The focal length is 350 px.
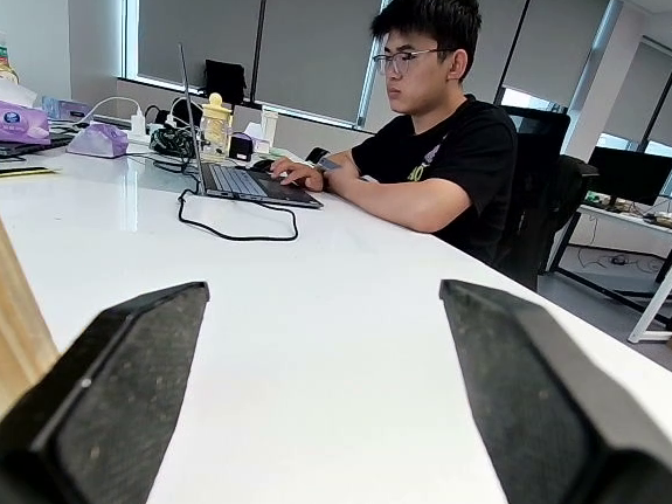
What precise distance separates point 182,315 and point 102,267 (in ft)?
0.968

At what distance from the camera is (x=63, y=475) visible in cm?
4.8

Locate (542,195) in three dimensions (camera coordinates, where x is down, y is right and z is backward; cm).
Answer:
(-16.7, 62.1, -108.1)

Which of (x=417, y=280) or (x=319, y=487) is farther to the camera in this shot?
(x=417, y=280)

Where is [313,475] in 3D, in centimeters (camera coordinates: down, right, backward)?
(10.8, -1.1, -16.7)

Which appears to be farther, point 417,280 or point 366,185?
point 366,185

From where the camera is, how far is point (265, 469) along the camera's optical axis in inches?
6.53

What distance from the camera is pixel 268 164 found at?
3.520 feet

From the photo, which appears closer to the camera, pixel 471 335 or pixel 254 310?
pixel 471 335

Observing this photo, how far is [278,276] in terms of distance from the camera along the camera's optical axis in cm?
38.3

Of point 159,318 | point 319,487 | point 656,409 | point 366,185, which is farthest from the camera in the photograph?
point 366,185

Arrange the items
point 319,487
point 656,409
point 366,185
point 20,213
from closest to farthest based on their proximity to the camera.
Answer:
point 319,487
point 656,409
point 20,213
point 366,185

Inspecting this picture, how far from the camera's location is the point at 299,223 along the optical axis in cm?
60.4

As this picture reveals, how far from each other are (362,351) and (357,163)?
91.8 centimetres

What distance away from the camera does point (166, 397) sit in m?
0.078

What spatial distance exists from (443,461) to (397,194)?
0.603 m

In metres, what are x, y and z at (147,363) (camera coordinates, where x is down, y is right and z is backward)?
(0.022, -0.038, -0.071)

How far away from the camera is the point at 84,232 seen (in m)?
0.393

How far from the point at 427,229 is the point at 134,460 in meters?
0.700

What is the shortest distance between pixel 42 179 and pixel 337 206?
20.84 inches

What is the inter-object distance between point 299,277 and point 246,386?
183mm

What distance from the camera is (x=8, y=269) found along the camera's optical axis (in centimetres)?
12.2

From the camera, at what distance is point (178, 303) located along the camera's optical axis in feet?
0.277
